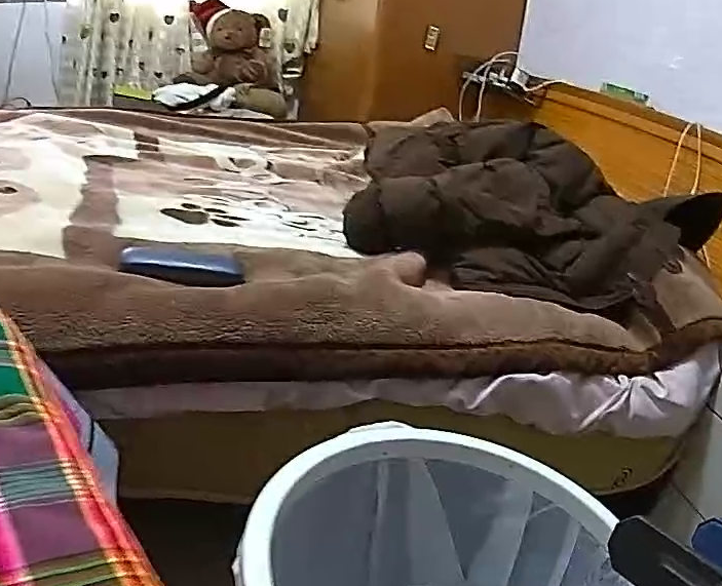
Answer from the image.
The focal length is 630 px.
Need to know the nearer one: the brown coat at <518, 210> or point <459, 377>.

Point <459, 377>.

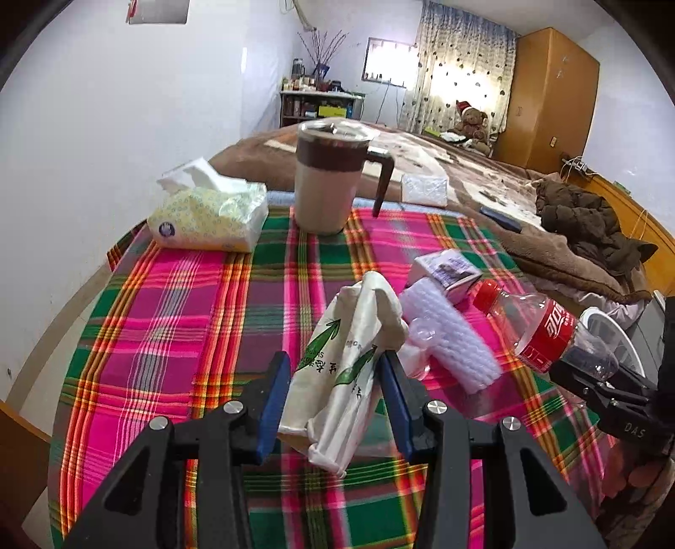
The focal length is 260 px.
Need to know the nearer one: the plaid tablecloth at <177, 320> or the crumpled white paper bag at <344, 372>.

The crumpled white paper bag.

